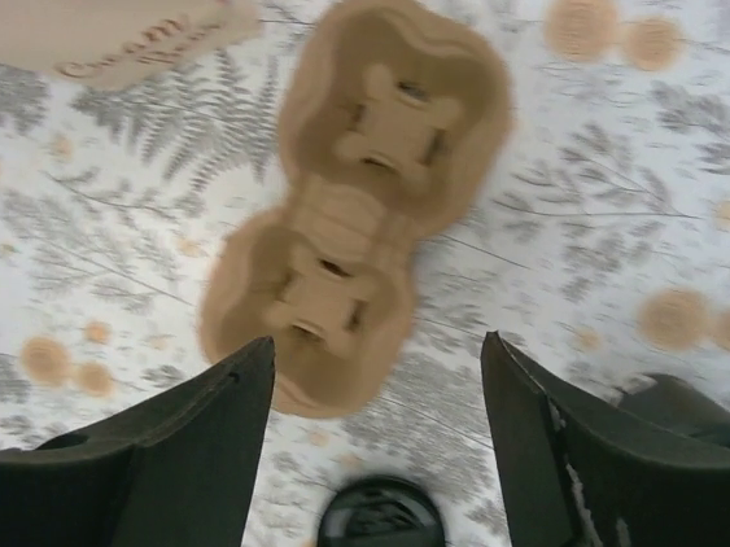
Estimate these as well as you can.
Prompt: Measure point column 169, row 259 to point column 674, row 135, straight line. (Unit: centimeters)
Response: 32.8

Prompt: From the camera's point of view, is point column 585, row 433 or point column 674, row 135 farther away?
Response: point column 674, row 135

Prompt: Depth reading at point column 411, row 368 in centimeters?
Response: 34.0

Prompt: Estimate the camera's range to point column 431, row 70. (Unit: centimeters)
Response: 25.7

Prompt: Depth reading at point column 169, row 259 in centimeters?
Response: 35.7

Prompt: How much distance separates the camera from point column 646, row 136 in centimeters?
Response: 28.6

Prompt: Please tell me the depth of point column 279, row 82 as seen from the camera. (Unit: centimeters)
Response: 31.9

